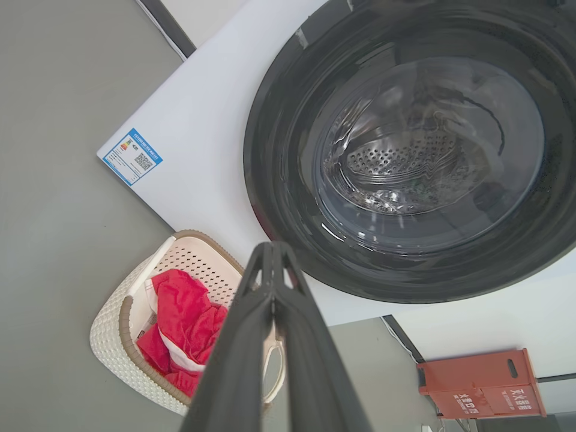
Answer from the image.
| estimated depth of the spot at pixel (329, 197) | 21.4 in. |
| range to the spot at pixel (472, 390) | 63.0 in. |
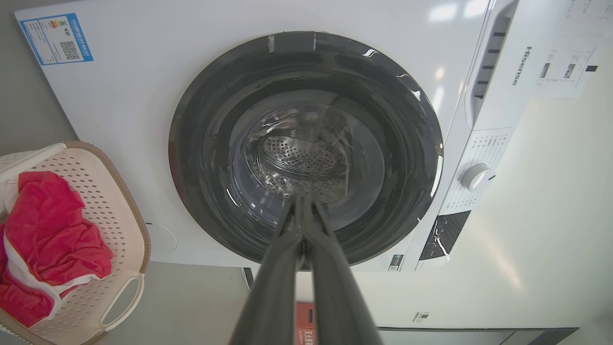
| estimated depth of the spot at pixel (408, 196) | 19.2 in. |
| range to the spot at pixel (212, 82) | 15.6 in. |
